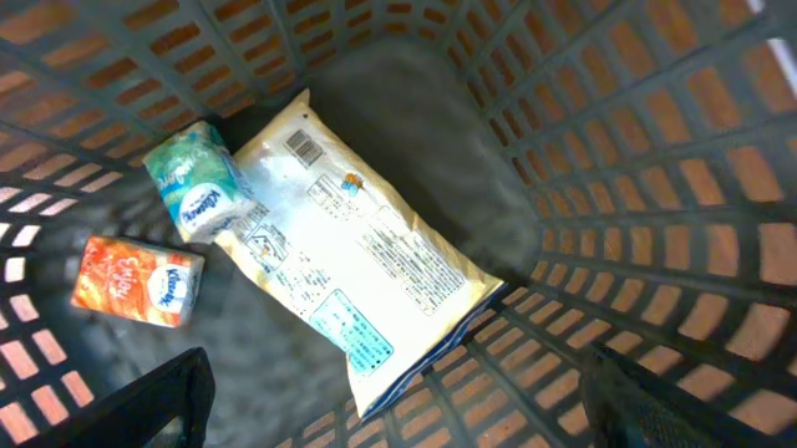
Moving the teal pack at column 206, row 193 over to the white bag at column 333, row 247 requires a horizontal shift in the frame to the right.
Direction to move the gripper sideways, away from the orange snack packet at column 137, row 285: right.
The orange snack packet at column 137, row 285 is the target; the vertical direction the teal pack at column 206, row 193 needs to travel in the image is down.
